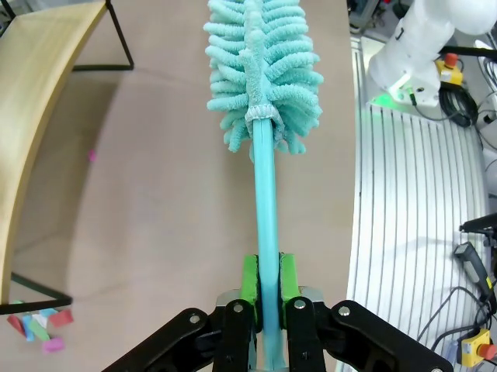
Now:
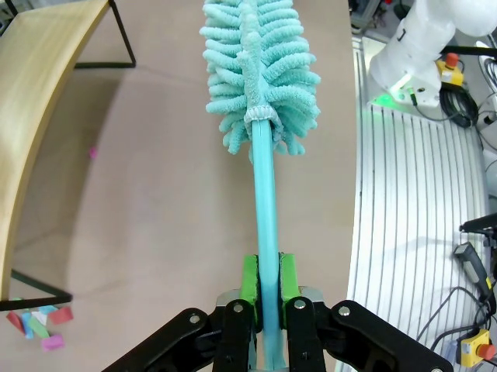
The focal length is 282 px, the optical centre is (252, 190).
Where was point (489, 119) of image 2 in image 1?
[489, 118]
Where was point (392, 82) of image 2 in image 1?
[391, 82]
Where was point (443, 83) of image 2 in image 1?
[443, 82]
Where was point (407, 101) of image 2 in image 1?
[406, 100]
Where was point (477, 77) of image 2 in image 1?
[476, 77]
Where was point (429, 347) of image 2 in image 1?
[430, 347]
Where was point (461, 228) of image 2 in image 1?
[461, 228]
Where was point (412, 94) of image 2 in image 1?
[412, 94]
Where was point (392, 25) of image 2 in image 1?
[391, 24]
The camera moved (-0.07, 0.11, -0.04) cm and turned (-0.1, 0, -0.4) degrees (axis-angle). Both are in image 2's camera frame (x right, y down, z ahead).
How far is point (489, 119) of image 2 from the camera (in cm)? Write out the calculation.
Same point in image 1: (489, 118)
Lens distortion: too large to triangulate
Depth by eye ≈ 60.0 cm
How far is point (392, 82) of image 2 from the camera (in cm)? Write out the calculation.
Same point in image 1: (391, 82)
Lens distortion: too large to triangulate
Depth by eye ≈ 60.3 cm
